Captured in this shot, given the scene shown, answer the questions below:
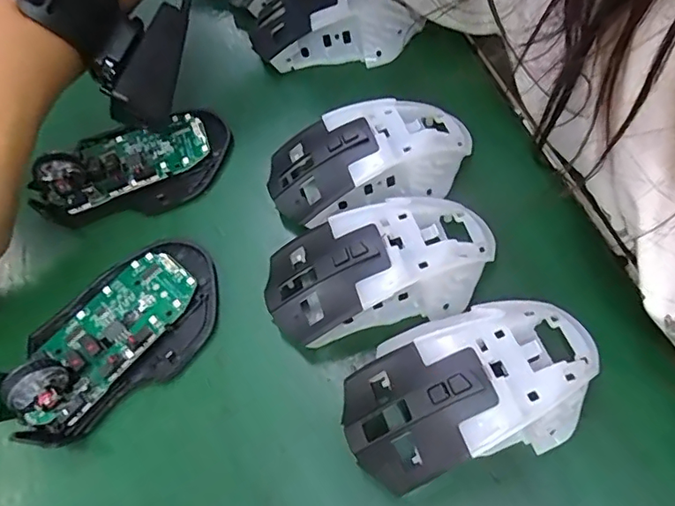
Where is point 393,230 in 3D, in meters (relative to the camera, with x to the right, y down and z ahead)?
(0.027, -0.011, 0.243)

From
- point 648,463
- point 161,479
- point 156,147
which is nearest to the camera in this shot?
point 648,463

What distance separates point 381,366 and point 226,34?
0.292 meters

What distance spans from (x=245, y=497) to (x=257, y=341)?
0.235ft

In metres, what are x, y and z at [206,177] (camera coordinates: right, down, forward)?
(-0.077, -0.045, 0.315)

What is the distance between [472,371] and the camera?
0.662ft

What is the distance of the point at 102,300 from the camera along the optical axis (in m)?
0.279

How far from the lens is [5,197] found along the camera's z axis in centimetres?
26.0

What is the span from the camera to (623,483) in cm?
21.2

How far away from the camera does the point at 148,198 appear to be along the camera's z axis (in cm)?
31.2

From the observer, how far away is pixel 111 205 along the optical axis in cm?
31.5

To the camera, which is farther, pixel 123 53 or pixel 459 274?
pixel 123 53

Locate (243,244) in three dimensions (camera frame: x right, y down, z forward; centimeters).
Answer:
(-5.3, -0.5, 29.8)

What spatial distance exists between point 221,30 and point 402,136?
7.80 inches

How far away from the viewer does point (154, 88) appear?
1.028ft

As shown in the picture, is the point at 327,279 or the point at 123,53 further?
the point at 123,53

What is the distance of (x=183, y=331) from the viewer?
269 mm

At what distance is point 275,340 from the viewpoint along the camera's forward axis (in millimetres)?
263

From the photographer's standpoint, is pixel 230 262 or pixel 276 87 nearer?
pixel 230 262

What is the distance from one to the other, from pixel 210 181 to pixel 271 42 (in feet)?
0.338

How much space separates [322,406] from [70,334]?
0.135 meters

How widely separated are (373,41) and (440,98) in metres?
0.057

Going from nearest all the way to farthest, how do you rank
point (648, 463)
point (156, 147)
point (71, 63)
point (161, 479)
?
point (648, 463) → point (161, 479) → point (71, 63) → point (156, 147)
